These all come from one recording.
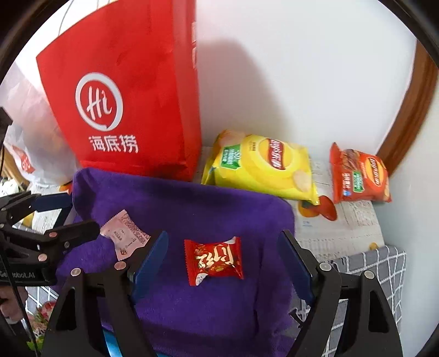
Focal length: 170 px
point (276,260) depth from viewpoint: 170 millimeters.
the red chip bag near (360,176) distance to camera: 250 millimeters.
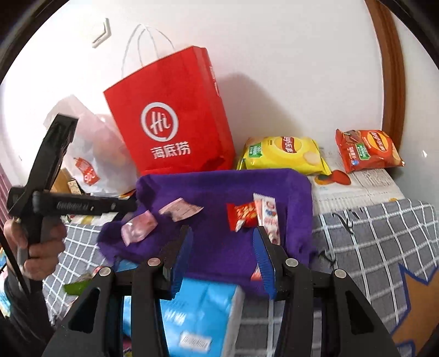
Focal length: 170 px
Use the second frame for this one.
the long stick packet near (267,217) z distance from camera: 214 millimeters.
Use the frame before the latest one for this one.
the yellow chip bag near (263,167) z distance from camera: 242 millimeters.
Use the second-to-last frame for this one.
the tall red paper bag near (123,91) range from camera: 134 millimeters.
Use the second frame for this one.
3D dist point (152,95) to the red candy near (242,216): 262 millimeters.
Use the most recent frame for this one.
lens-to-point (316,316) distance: 121 millimeters.
